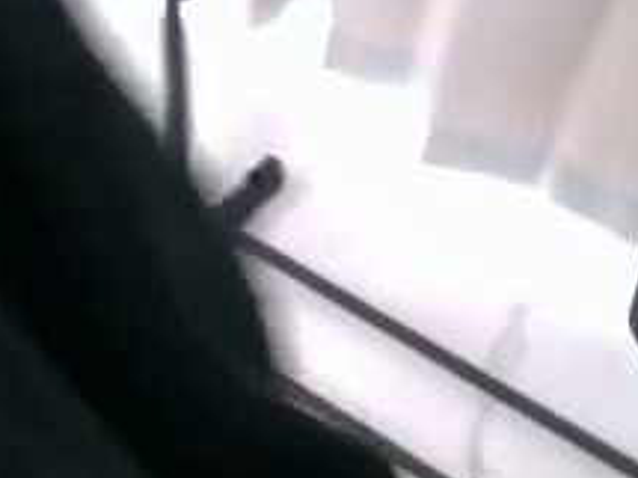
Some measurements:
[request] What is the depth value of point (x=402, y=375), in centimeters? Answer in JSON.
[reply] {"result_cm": 118.5}
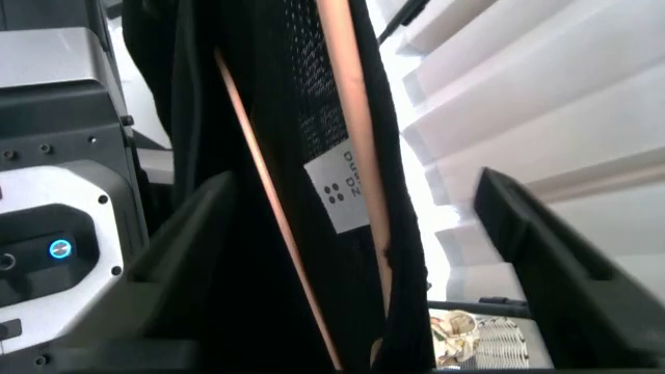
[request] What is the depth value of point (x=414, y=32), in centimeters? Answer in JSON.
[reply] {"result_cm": 125.0}
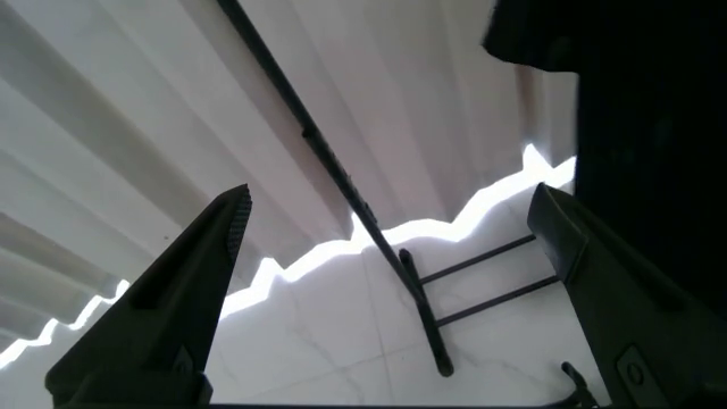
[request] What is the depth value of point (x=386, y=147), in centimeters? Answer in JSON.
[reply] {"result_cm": 105.9}
